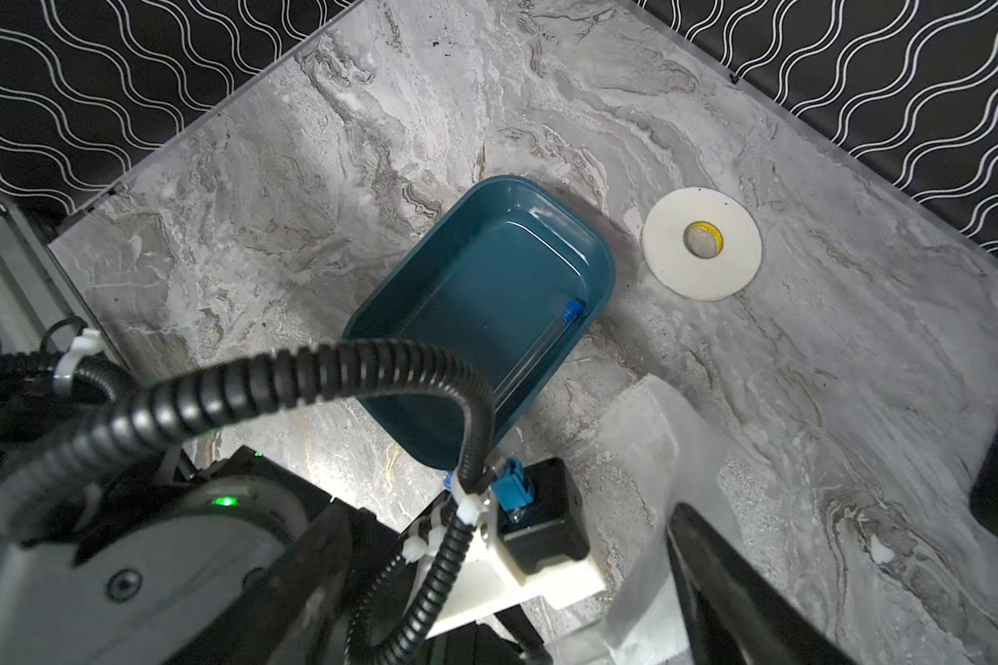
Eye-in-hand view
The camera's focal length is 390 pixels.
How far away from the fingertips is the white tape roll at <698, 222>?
My estimate: 414 mm.

